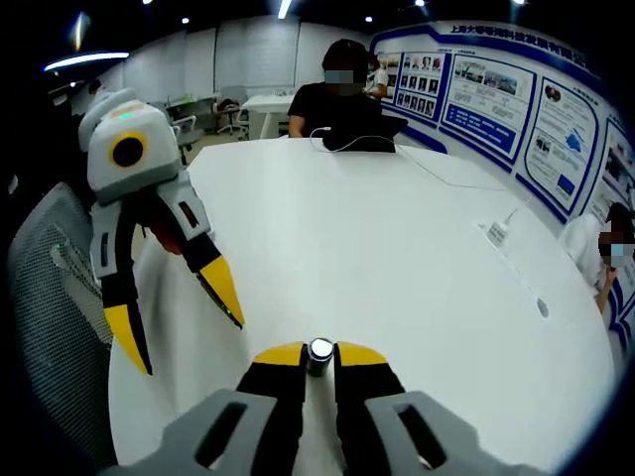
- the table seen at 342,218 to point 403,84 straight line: 3577 mm
